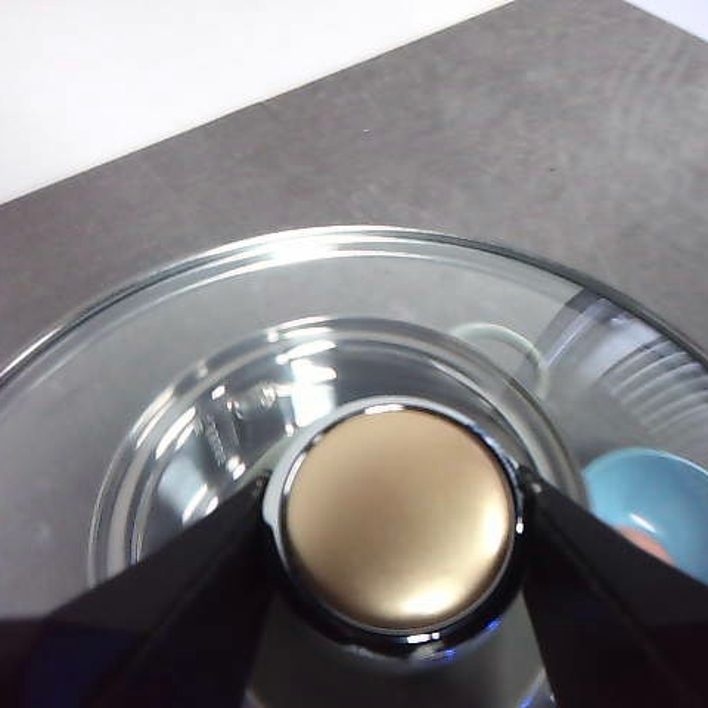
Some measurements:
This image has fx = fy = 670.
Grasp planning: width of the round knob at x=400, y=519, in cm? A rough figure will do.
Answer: Approximately 4cm.
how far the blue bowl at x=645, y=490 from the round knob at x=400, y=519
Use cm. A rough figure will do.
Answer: Approximately 40cm.
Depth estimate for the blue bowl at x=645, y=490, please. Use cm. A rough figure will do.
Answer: Approximately 46cm.
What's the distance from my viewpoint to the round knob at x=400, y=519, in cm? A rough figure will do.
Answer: Approximately 10cm.
